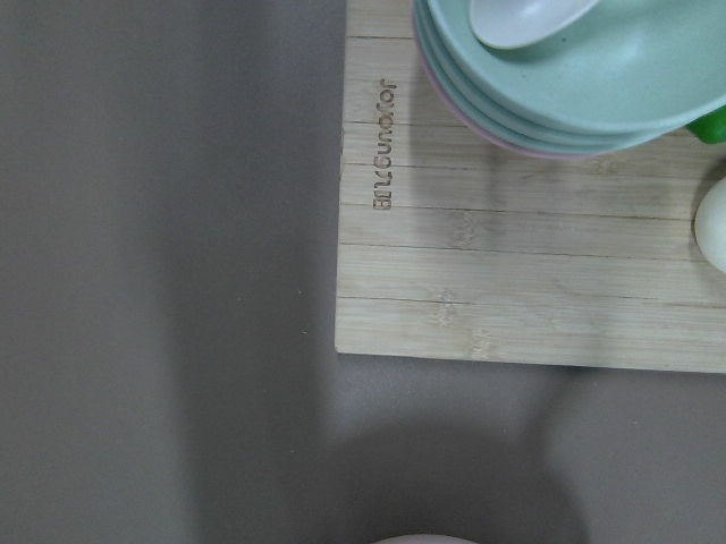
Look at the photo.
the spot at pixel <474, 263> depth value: 293 mm.
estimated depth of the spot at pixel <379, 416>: 323 mm.
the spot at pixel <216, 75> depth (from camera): 303 mm.
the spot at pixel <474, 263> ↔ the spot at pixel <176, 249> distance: 177 mm.
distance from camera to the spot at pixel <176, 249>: 317 mm.
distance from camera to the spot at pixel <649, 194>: 284 mm.
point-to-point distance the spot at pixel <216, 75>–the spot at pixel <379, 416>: 225 mm.
